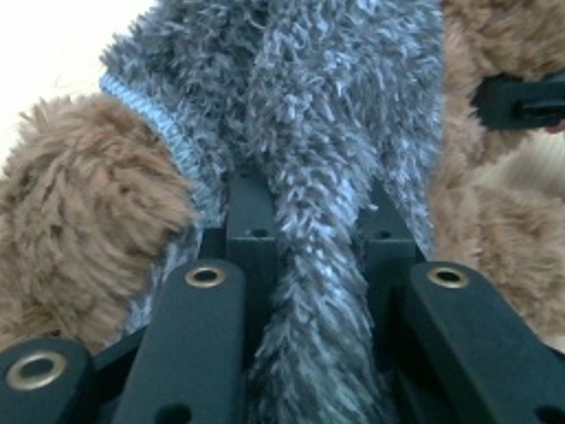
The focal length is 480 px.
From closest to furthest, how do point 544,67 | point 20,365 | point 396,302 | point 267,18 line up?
point 20,365 → point 396,302 → point 267,18 → point 544,67

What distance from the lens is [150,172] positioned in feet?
0.361

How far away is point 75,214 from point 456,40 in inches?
6.07

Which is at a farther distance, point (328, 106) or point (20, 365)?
point (328, 106)

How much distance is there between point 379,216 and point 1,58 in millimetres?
252

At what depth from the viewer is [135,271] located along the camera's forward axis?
11.2cm

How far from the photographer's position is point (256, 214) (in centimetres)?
8.9

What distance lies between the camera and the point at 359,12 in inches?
4.05

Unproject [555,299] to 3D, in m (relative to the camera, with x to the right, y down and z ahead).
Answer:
(0.127, 0.041, 0.224)

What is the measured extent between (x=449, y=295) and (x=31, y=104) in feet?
0.800

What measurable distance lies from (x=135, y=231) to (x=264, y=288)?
0.037 meters

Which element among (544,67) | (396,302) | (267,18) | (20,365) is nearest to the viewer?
(20,365)

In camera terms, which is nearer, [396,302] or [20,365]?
[20,365]

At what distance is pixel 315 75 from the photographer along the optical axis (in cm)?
9.7

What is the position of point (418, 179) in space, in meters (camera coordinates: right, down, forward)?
(0.030, -0.007, 0.107)

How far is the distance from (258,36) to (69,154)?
0.052 metres

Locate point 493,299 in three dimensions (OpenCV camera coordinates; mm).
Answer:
(31, 13, 70)

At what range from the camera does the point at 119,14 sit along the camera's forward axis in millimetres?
291

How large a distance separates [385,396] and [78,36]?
0.274 meters

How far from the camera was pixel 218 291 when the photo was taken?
0.072 meters

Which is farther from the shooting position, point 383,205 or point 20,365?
point 383,205

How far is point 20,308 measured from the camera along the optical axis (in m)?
0.135

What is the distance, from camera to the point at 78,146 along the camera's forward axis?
111mm
